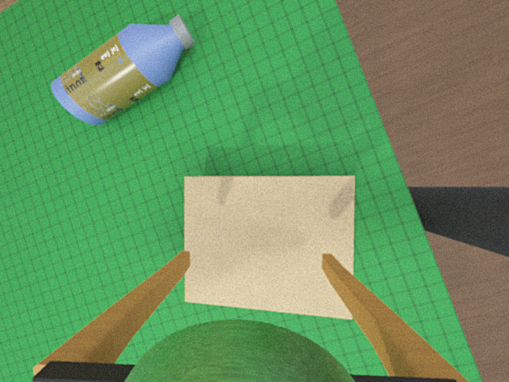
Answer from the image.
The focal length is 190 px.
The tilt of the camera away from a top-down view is 9 deg.
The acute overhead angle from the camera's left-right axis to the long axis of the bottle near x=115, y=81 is 27 deg.
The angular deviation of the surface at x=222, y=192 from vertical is 90 deg.
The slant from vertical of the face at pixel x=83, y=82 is 71 deg.
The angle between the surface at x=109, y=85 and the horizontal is 48 deg.
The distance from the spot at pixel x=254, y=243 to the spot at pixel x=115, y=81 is 0.243 m.
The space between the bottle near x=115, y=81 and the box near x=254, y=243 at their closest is 0.128 m.
